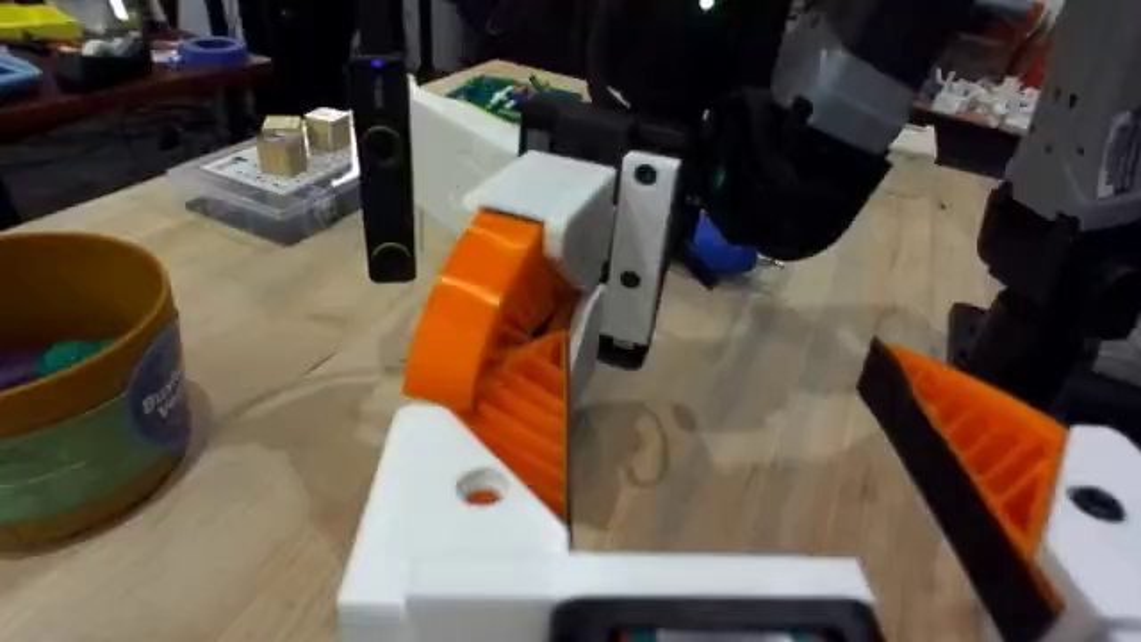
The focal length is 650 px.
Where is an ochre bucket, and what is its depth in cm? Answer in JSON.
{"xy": [81, 411], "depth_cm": 26.0}
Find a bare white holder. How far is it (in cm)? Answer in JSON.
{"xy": [467, 537], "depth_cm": 7.6}
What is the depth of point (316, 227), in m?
0.54
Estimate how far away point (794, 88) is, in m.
0.27
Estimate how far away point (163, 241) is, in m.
0.50
